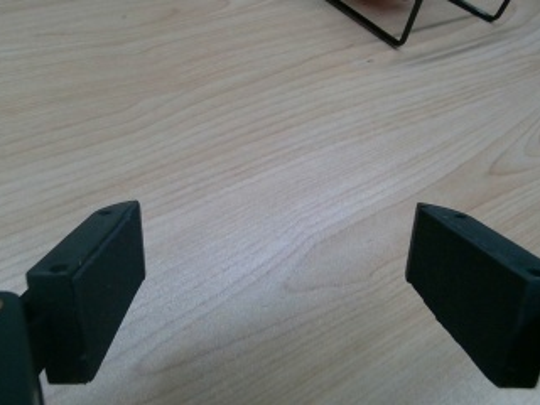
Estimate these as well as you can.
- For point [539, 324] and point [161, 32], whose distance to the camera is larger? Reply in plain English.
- Looks like point [161, 32].
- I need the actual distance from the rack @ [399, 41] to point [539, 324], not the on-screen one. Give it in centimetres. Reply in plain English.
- Somewhere around 24.3 cm.
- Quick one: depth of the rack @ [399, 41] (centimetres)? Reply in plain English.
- The camera is 26.5 cm from the rack @ [399, 41].
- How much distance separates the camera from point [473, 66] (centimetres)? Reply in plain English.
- Somewhere near 26.3 cm.
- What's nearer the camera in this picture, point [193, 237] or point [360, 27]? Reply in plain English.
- point [193, 237]
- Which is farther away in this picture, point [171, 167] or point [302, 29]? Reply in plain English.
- Probably point [302, 29].
